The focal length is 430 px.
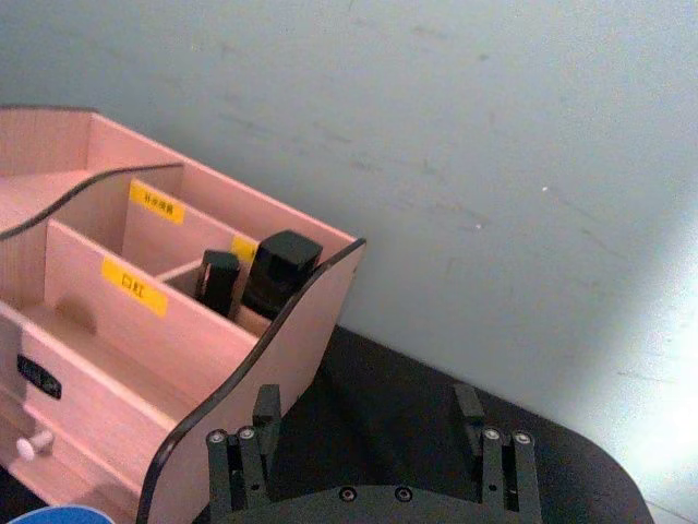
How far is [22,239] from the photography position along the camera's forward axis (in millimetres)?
252

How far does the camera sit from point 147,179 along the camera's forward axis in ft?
1.049

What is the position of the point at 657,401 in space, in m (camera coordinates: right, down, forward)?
(0.296, 0.132, 0.405)

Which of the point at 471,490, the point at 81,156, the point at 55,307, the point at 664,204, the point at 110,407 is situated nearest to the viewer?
the point at 110,407

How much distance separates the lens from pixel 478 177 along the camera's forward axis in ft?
1.241

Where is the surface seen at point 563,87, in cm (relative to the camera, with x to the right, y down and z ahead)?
(17.2, -13.8, 33.7)

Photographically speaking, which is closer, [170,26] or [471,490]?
[471,490]

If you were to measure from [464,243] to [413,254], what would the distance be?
1.91 inches

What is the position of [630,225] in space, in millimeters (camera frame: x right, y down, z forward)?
(240, -31, 359)

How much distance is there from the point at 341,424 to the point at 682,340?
31.2cm

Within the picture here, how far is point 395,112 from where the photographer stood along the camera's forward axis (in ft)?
1.241

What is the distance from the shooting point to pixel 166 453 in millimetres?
169

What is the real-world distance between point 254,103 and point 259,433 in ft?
1.140

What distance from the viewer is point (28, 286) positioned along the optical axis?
10.61 inches

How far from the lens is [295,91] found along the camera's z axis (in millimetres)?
396

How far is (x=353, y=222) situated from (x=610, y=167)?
0.225 metres

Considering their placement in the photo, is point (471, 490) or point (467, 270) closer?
point (471, 490)

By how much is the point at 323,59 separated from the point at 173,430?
1.071ft

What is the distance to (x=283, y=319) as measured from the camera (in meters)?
0.225

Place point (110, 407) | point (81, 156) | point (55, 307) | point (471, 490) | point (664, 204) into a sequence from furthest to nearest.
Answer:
point (81, 156) → point (664, 204) → point (471, 490) → point (55, 307) → point (110, 407)

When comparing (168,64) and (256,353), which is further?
(168,64)

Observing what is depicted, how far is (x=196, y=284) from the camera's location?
0.863 feet

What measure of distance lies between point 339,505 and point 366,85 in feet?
1.148
